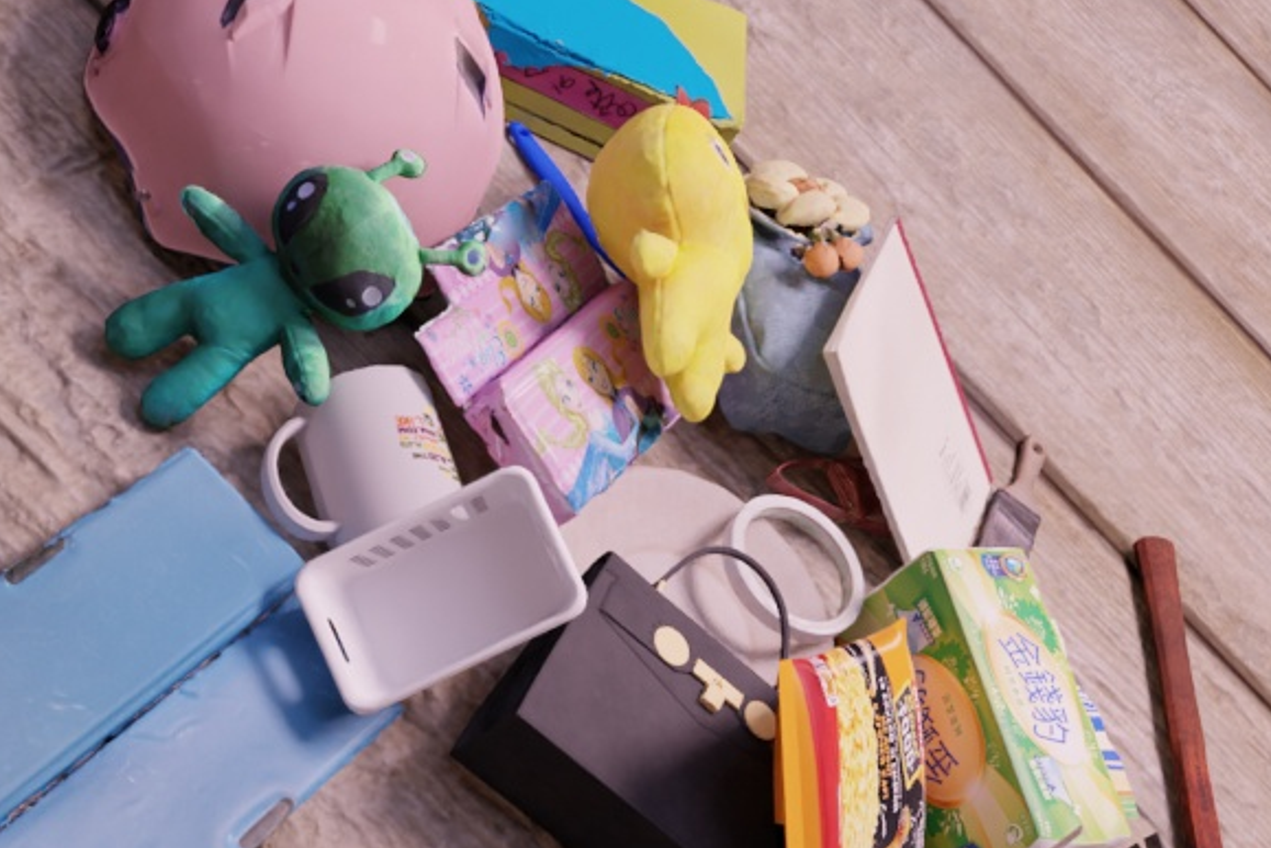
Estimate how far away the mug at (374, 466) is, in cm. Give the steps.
Opposite edges: (262, 491), (438, 414)
Real size ≈ 9.9 cm
Apparent size = √((438 − 262)² + (491 − 414)²) = 192 px
Focal length ≈ 2010 px
Depth = focal length × real size ÷ apparent size = 2010 × 9.9 ÷ 192 = 103.6 cm
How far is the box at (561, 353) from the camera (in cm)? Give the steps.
Opposite edges: (482, 219), (658, 439)
Real size ≈ 15.8 cm
Apparent size = √((658 − 482)² + (439 − 219)²) = 282 px
Depth = focal length × real size ÷ apparent size = 2010 × 15.8 ÷ 282 = 112.6 cm
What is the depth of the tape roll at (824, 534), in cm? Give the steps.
Opposite edges: (767, 494), (832, 637)
Real size ≈ 9.2 cm
Apparent size = √((832 − 767)² + (637 − 494)²) = 157 px
Depth = focal length × real size ÷ apparent size = 2010 × 9.2 ÷ 157 = 117.8 cm
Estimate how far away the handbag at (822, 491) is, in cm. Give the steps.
Opposite edges: (766, 476), (889, 534)
Real size ≈ 8.3 cm
Apparent size = √((889 − 766)² + (534 − 476)²) = 136 px
Depth = focal length × real size ÷ apparent size = 2010 × 8.3 ÷ 136 = 122.7 cm
